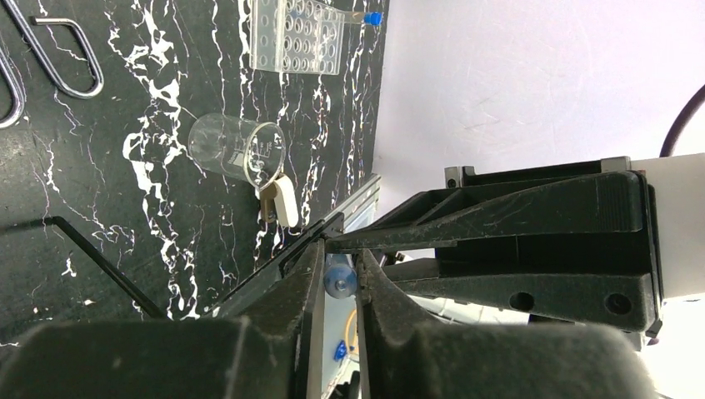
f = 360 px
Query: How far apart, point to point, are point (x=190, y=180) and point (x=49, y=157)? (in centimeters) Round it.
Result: 12 cm
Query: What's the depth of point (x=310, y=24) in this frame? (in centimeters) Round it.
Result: 43 cm
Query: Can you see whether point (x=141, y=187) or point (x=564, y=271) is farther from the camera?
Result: point (x=141, y=187)
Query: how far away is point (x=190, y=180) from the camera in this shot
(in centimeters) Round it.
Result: 33 cm
